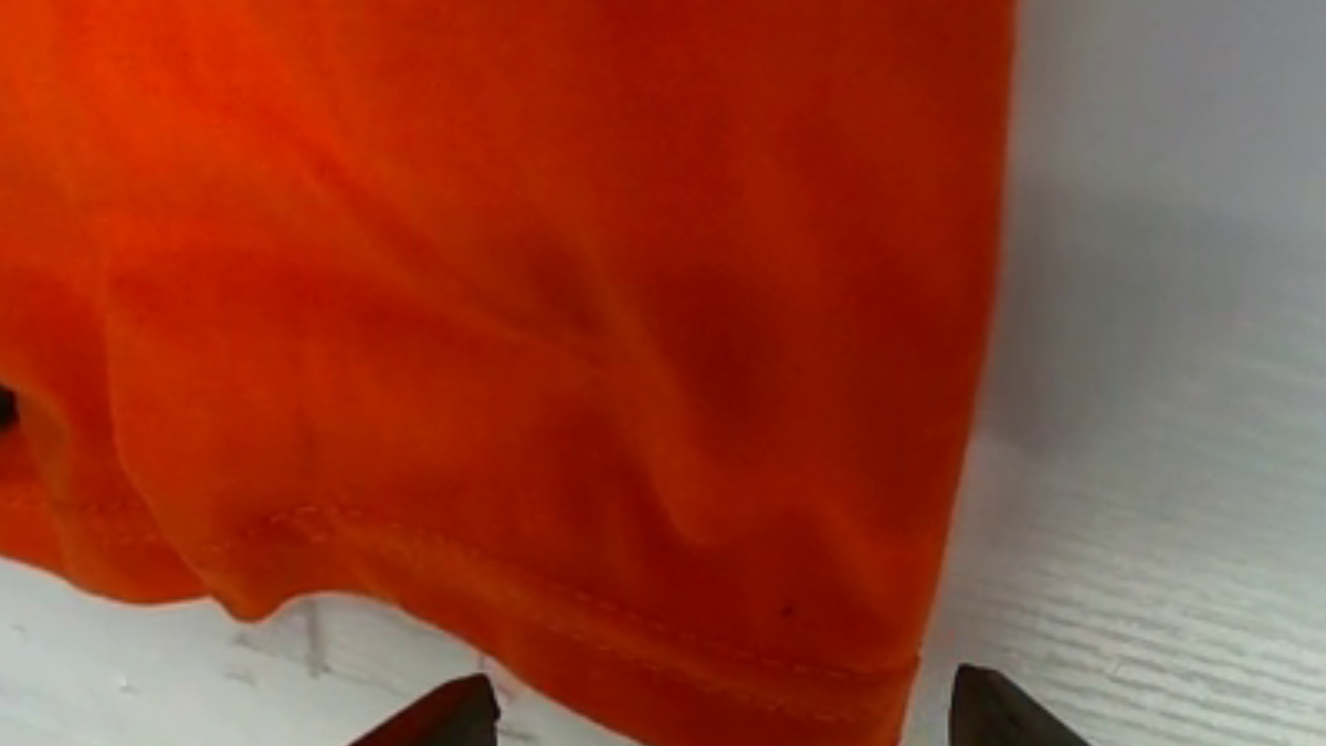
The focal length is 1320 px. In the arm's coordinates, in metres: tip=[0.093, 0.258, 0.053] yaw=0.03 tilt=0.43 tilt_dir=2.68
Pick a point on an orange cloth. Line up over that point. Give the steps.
Orange cloth: pixel (442, 157)
Going straight down, the gripper lands at: (770, 622)
Offset right in the picture ~ -0.035 m
Offset up in the picture ~ 0.055 m
Picture right, in the arm's axes = (cos(yaw), sin(yaw)) = (cos(0.03), sin(0.03)) = (1.000, 0.030)
Picture up, in the arm's axes = (-sin(yaw), cos(yaw)) = (-0.030, 1.000)
Move = offset right * picture right + offset up * picture up = -0.035 * (1.000, 0.030) + 0.055 * (-0.030, 1.000) = (-0.037, 0.054) m
Goal = tip + move = (0.093, 0.258) + (-0.037, 0.054) = (0.056, 0.312) m
Length of the move = sqrt((-0.037)**2 + 0.054**2) = 0.065 m
Lined up before moving (within 0.02 m)? 0.065 >= 0.02, so no
